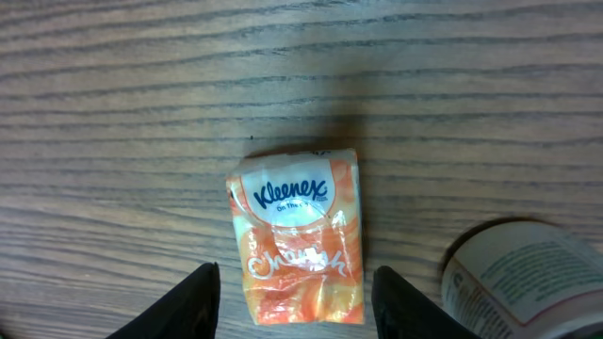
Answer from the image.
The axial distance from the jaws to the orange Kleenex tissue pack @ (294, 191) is 2.9 centimetres.
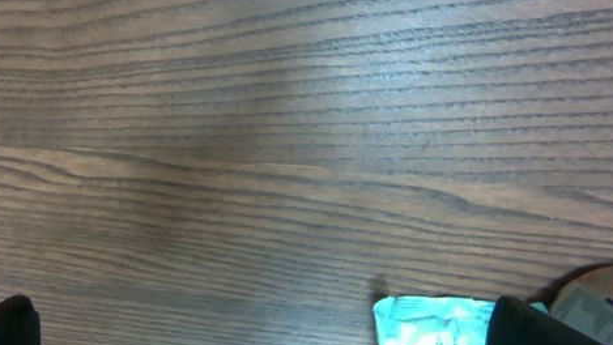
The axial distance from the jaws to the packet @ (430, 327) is 7.8 centimetres.
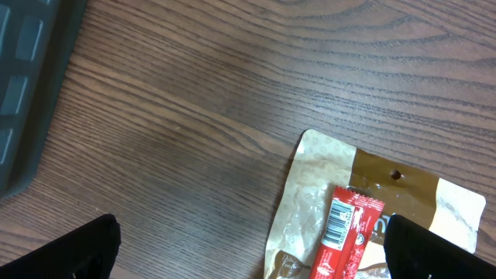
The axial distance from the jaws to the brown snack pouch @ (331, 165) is 9.3 centimetres.
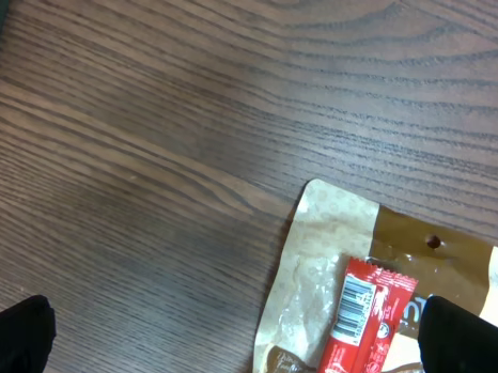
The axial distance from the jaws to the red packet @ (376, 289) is 6.3 centimetres.
